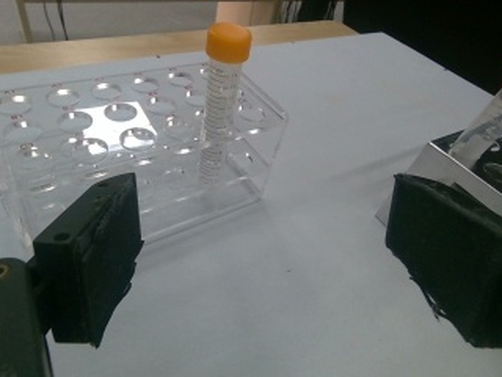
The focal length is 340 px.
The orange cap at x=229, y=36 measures 1.9 cm across.
